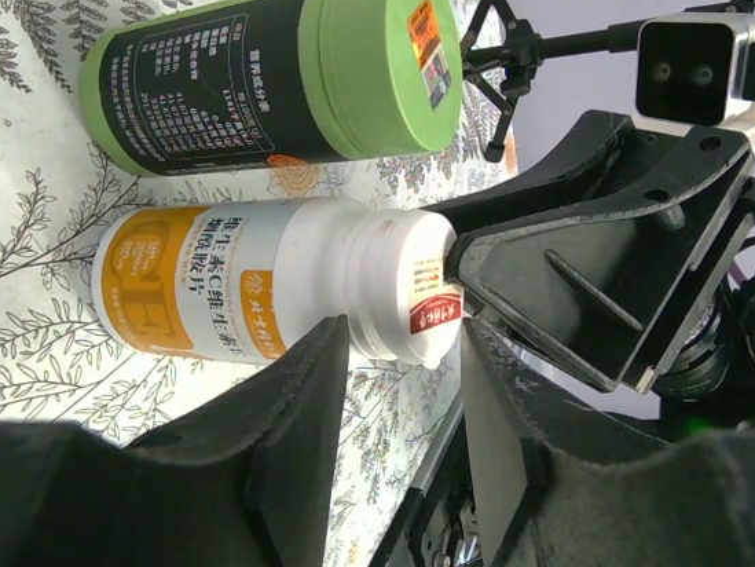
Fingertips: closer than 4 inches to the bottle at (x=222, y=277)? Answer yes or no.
yes
